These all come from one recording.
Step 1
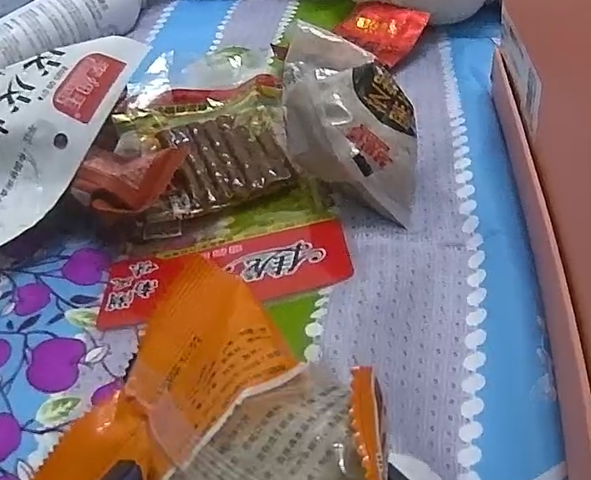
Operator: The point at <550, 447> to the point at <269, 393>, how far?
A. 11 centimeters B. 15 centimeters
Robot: A.
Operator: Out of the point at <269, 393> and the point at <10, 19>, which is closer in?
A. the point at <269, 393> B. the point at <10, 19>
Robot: A.
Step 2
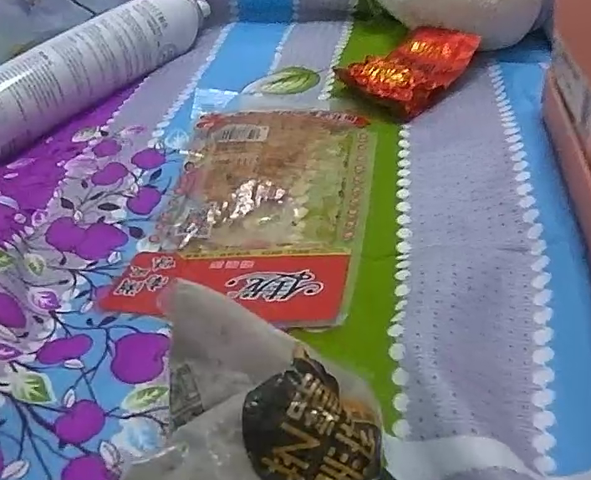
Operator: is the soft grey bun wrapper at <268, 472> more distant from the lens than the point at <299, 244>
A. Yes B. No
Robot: B.
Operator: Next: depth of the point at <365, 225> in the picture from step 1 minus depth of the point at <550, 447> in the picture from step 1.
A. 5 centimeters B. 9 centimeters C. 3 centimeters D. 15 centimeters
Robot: B.
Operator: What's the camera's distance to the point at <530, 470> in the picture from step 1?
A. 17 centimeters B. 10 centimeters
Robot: A.
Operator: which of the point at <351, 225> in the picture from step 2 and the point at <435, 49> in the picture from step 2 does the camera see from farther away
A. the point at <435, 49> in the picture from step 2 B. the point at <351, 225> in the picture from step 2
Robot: A.
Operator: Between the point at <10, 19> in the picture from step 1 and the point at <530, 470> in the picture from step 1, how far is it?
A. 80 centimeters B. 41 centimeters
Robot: B.
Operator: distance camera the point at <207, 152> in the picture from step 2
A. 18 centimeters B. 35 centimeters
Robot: B.
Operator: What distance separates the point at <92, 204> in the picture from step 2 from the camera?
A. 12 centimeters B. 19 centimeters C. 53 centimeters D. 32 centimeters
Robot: D.
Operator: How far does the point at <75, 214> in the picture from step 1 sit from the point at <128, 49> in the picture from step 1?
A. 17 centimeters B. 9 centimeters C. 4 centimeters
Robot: B.
